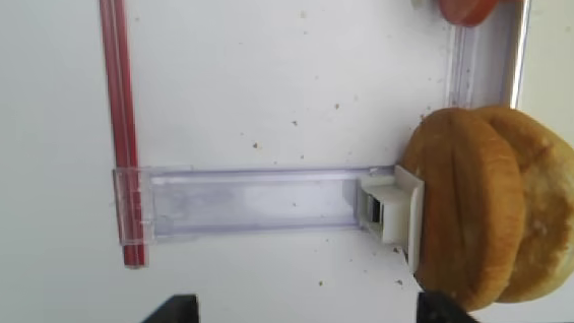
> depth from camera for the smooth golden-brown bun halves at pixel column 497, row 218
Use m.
It's roughly 0.179m from the lens.
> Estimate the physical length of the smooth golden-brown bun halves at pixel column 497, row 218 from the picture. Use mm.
82mm or so.
